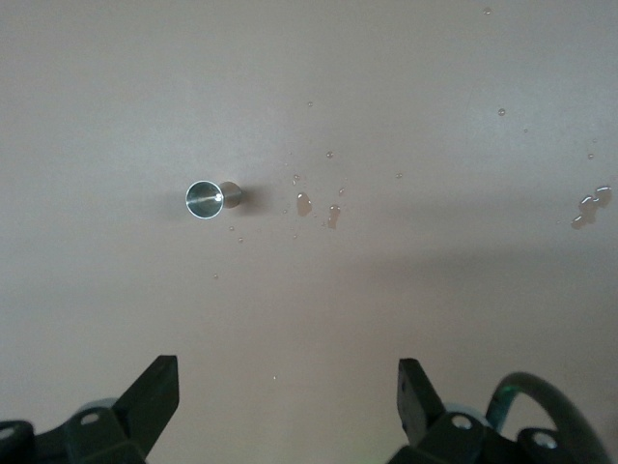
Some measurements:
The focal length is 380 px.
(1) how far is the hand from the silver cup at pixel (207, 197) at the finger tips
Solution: 36.3 cm
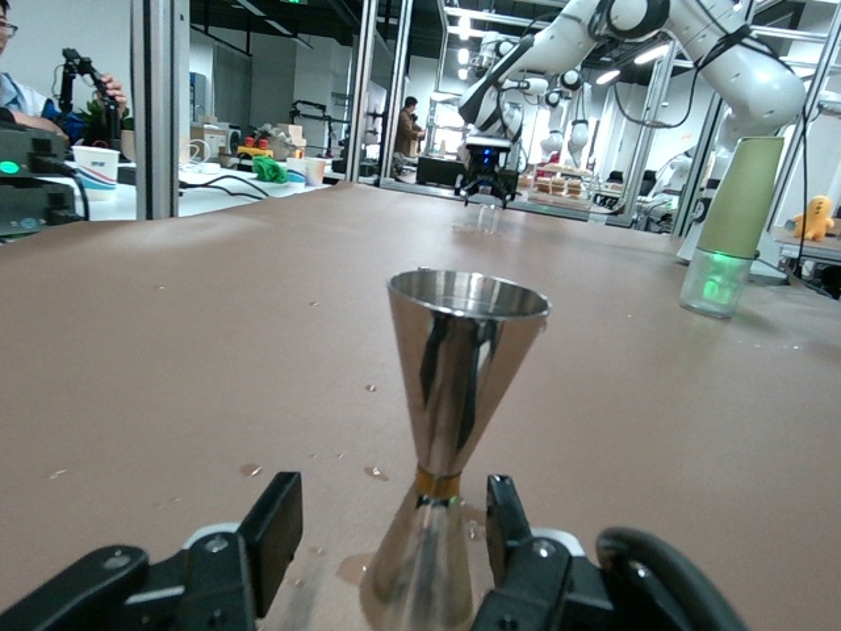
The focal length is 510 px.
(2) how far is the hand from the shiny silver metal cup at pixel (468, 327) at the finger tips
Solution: 7.2 cm
